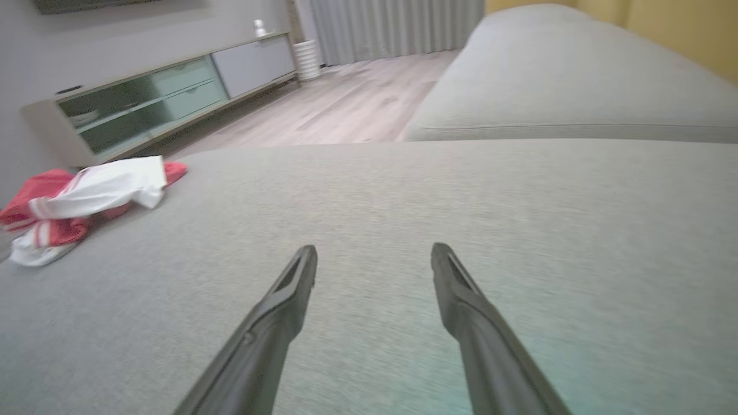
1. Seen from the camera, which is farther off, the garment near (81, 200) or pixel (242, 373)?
the garment near (81, 200)
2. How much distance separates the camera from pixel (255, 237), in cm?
24 centimetres
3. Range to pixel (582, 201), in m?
0.20 metres
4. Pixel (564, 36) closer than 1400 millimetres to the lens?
yep
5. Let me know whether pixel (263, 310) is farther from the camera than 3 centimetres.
yep
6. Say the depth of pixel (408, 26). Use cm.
311 centimetres
